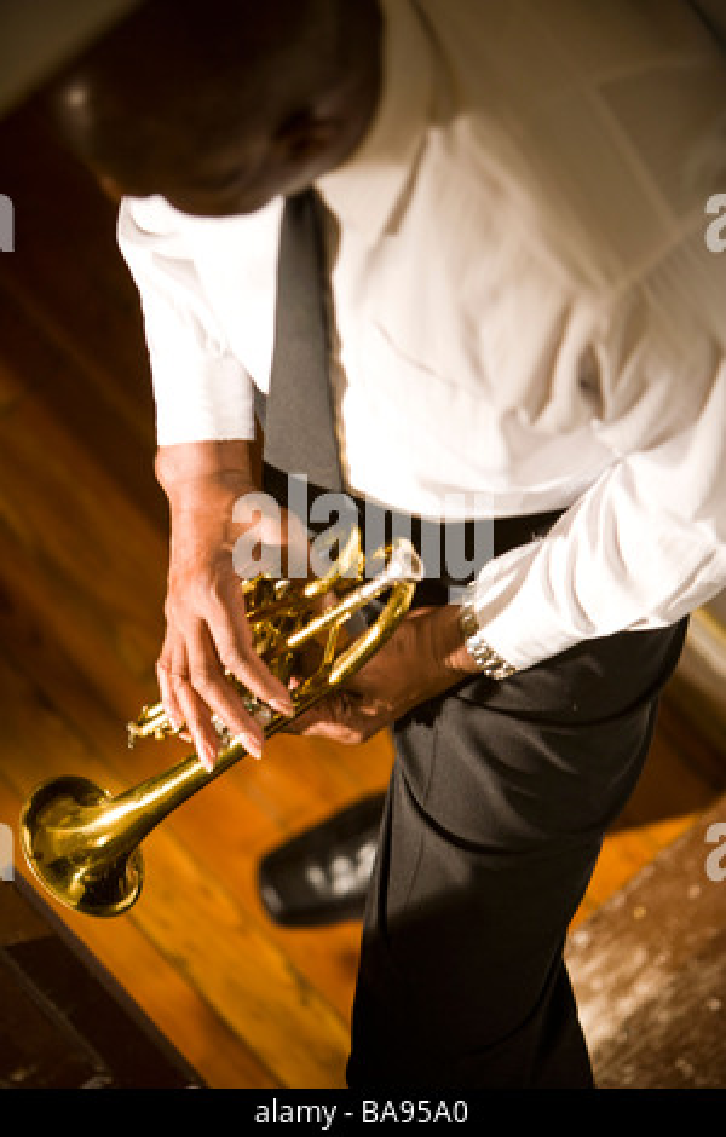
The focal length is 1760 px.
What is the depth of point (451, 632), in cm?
182.8
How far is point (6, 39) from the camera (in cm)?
125.7
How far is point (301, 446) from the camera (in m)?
1.716
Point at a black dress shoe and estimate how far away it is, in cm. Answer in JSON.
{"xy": [323, 869], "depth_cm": 237.2}
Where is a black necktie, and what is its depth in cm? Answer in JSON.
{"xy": [301, 354], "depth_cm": 159.3}
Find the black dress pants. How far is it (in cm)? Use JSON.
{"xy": [499, 869], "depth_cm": 186.9}
